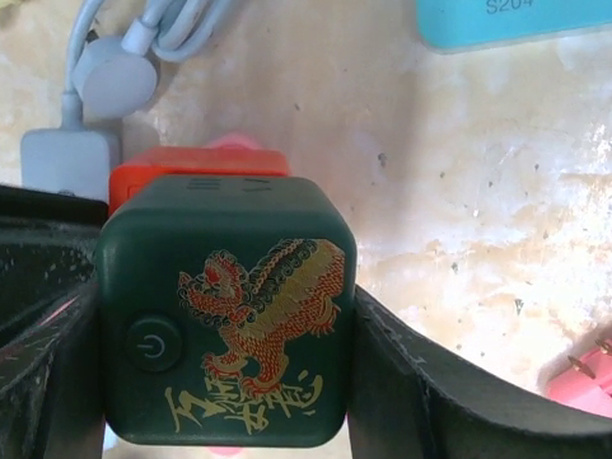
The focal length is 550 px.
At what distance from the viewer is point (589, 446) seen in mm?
46

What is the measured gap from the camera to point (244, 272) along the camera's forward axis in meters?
0.115

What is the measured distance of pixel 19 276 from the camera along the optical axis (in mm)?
150

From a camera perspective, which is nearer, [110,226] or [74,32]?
[110,226]

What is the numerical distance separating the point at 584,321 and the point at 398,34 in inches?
5.54

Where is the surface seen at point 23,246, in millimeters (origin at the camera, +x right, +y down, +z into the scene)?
(-79, 5, 146)

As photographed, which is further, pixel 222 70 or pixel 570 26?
pixel 222 70

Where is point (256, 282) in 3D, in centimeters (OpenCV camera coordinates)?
(-1.1, 1.1, 11.6)

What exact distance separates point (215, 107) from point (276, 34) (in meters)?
0.044

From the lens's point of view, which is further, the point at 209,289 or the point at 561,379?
the point at 561,379

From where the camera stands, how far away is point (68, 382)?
92mm

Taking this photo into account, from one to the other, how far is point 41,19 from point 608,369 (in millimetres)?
305

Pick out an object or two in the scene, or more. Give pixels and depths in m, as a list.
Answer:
- dark green cube plug (225, 328): 0.117 m

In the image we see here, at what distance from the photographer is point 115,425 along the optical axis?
120 millimetres

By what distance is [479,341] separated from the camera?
253 mm

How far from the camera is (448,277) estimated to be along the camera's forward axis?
250mm

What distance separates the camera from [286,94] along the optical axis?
248 millimetres

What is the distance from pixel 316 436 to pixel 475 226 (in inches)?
5.61
